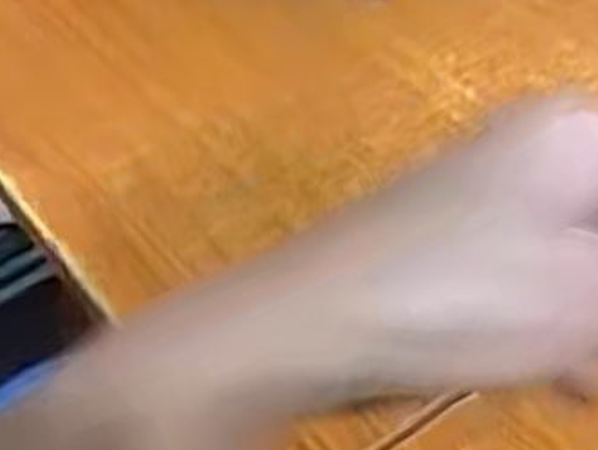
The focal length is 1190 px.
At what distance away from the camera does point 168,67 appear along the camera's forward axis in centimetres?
53.5

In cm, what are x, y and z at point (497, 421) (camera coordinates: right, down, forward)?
(6.5, 6.4, 38.4)

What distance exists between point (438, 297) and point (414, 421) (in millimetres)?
124

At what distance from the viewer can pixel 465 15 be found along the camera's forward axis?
526mm

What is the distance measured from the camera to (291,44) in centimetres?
52.2

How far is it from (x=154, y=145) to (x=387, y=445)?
0.589 ft

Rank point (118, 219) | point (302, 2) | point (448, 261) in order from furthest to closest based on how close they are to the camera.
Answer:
point (302, 2) > point (118, 219) > point (448, 261)

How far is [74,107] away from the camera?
0.528 metres

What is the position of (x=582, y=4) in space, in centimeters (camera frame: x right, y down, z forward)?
(12.7, -9.9, 52.6)

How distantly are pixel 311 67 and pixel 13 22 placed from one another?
0.165 metres

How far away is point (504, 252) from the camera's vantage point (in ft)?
0.904

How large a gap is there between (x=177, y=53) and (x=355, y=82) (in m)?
0.089

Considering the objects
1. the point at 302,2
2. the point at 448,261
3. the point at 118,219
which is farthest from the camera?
the point at 302,2

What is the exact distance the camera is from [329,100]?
0.497 metres

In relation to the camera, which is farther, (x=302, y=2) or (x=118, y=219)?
(x=302, y=2)

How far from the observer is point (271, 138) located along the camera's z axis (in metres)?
0.495

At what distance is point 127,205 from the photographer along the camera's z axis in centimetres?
48.9

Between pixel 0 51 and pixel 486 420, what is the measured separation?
0.316m

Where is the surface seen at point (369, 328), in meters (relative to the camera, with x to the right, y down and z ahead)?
(0.016, 0.024, 0.274)

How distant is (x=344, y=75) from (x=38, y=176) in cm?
13.2

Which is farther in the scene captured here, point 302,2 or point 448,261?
point 302,2

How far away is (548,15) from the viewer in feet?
1.703
